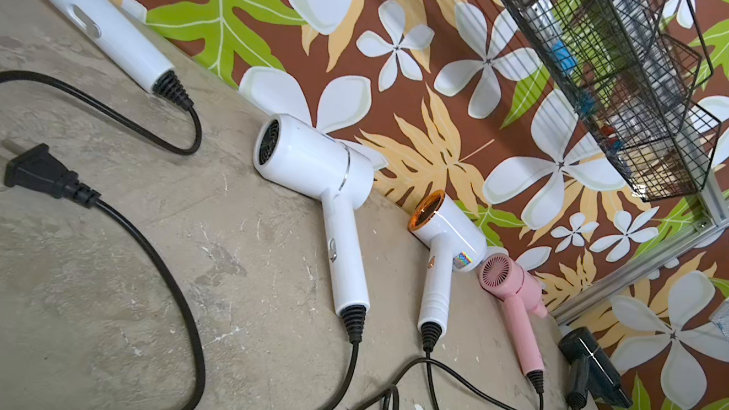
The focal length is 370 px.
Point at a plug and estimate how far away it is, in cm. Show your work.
Location: (36, 171)
Opposite edges: (36, 191), (48, 146)
Size in pixels = sqrt((48 - 36)**2 + (191 - 146)**2) = 47 px
True size ~ 2.7 cm
Depth = focal length * true size / size in pixels = 370 * 2.7 / 47 = 21.3 cm
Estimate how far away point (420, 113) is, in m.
0.549
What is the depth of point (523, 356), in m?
0.579
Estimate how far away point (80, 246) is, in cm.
22.4
